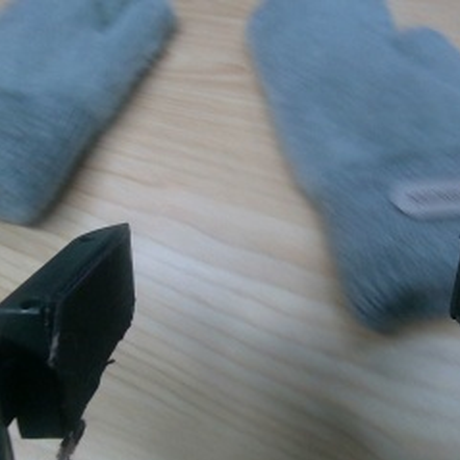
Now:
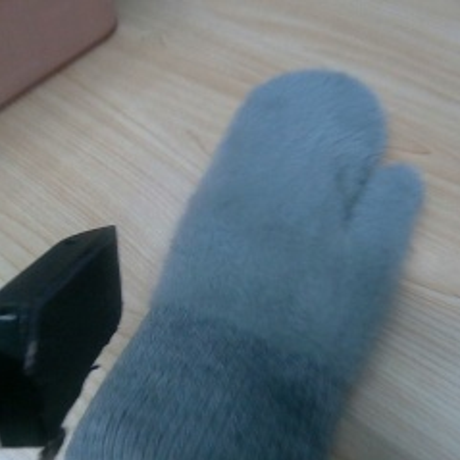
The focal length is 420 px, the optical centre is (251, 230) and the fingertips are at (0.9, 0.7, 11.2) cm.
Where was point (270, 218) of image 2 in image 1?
[36, 23]
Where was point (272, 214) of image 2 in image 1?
[37, 21]
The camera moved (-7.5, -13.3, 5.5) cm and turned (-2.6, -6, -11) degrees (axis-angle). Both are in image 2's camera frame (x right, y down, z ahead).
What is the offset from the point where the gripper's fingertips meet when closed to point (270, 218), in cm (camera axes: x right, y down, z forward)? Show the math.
Match in image 1: (36, 23)
Lens distortion: small
Without the rotation = (36, 23) rotated by (2.6, 6, 11) degrees = (128, -25)
Parallax in y = -25 - 218 = -243 px
Pixels from centre = -25 - 230 = -255 px
Depth = (focal length * move down - pixels from centre * move ahead) / parallax = (420 * (-13.3) - (-255) * 5.5) / (-243) = (-5586 - (-1402.5)) / (-243) = -4183.5 / (-243) = 17.2 cm
Right of the camera = (x - centre x) * depth / focal length = (270 - 251) * 17.2 / 420 = 0.8 cm
Down from the camera = (y - centre y) * depth / focal length = (218 - 230) * 17.2 / 420 = -0.5 cm
From the fingertips = (right, down, depth) - fingertips = (0.8, -0.5, 17.2) - (0.9, 0.7, 11.2) = (-0.1, -1.2, 6.0) cm
Is that point where the fingertips would close? no
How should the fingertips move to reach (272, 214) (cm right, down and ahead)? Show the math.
Match in image 1: (37, 21)
Lens distortion: small
Without the rotation = (37, 21) rotated by (2.6, 6, 11) degrees = (129, -27)
Parallax in y = -27 - 214 = -241 px
Pixels from centre = -27 - 230 = -257 px
Depth = (focal length * move down - pixels from centre * move ahead) / parallax = (420 * (-13.3) - (-257) * 5.5) / (-241) = (-5586 - (-1413.5)) / (-241) = -4172.5 / (-241) = 17.3 cm
Right of the camera = (x - centre x) * depth / focal length = (272 - 251) * 17.3 / 420 = 0.9 cm
Down from the camera = (y - centre y) * depth / focal length = (214 - 230) * 17.3 / 420 = -0.7 cm
From the fingertips = (right, down, depth) - fingertips = (0.9, -0.7, 17.3) - (0.9, 0.7, 11.2) = (0.0, -1.4, 6.1) cm
Is that point where the fingertips would close? no
